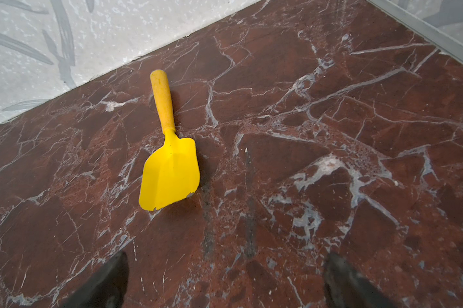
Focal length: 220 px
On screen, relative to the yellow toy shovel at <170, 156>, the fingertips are lower.
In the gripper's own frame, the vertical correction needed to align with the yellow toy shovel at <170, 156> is 2.1 inches down.
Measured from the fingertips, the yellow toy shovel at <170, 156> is 7.4 inches away.
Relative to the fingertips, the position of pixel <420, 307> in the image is lower.
